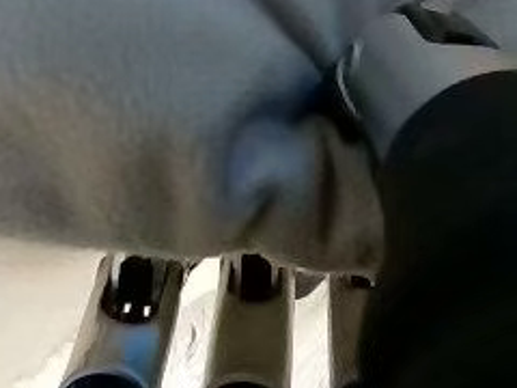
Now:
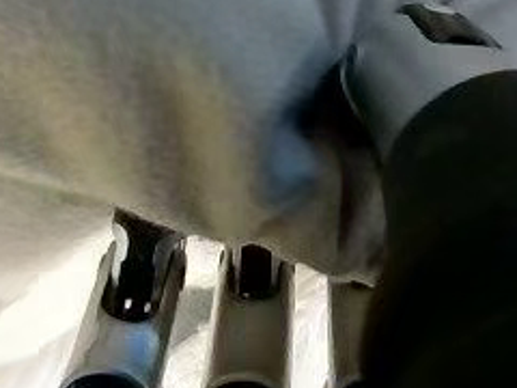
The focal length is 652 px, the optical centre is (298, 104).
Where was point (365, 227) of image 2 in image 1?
moved
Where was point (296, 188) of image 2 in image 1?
moved
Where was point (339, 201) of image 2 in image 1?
moved
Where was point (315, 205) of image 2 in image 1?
moved
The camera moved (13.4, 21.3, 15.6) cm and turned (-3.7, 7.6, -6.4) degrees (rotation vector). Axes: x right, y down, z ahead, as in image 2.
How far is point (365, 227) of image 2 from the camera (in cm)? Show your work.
Match in image 1: it moved, so can't triangulate
Depth by eye: about 9.6 cm
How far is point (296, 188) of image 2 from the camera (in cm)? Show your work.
Match in image 1: it moved, so can't triangulate
Depth by eye: about 9.4 cm
